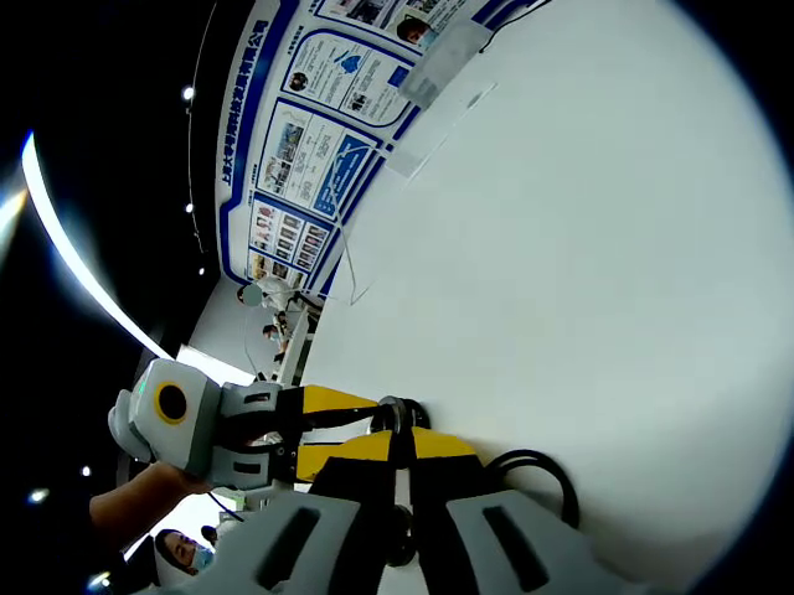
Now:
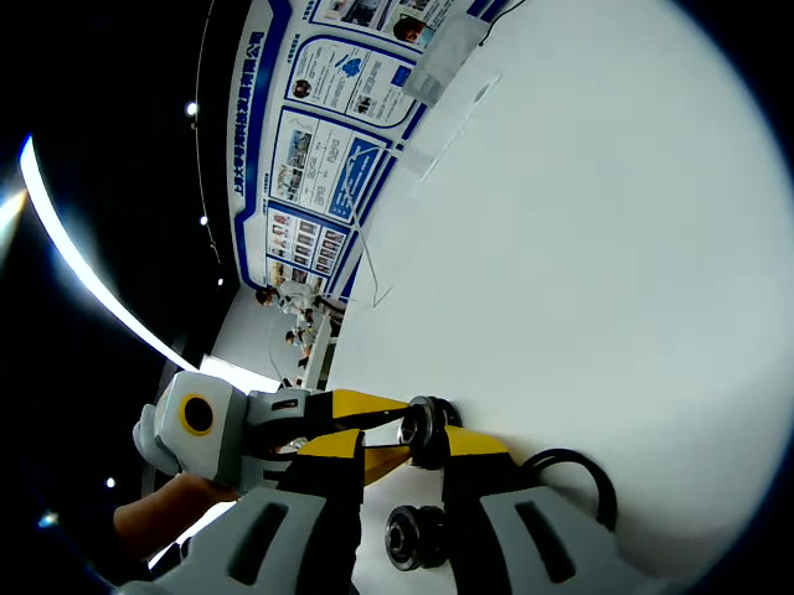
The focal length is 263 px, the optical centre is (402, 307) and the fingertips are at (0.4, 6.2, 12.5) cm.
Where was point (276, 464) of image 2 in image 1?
[246, 456]
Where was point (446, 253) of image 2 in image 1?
[424, 256]
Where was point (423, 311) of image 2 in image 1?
[398, 312]
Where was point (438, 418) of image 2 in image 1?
[407, 419]
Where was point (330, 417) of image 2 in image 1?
[301, 412]
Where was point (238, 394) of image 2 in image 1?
[213, 385]
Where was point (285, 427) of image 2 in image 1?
[258, 420]
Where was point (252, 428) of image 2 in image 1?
[225, 419]
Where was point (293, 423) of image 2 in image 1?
[265, 417]
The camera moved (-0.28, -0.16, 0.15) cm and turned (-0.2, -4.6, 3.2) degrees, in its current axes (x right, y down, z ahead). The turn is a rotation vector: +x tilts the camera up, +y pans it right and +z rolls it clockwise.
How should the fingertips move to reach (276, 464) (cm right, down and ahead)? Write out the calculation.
Same point in image 1: (246, 456)
Lens distortion: too large to triangulate
Depth by eye: about 13.4 cm
Right of the camera: about -8.2 cm
Down from the camera: about 10.2 cm
From the fingertips = (right, down, depth) - fingertips = (-8.2, 10.2, 13.4) - (0.4, 6.2, 12.5) = (-8.6, 4.0, 0.9) cm
Between the fingers? no
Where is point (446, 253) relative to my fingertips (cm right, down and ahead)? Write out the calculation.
Same point in image 1: (424, 256)
Lens distortion: small
Without the rotation = (424, 256) rotated by (0.2, 4.6, -3.2) degrees = (443, 253)
Disparity in x = 443 - 446 = -3 px, too small to triangulate
Depth by eye: about 23.5 cm
Right of the camera = (x - centre x) * depth / focal length = (446 - 402) * 23.5 / 263 = 3.9 cm
Down from the camera = (y - centre y) * depth / focal length = (253 - 307) * 23.5 / 263 = -4.8 cm
From the fingertips = (right, down, depth) - fingertips = (3.9, -4.8, 23.5) - (0.4, 6.2, 12.5) = (3.5, -11.0, 11.0) cm
Between the fingers? no
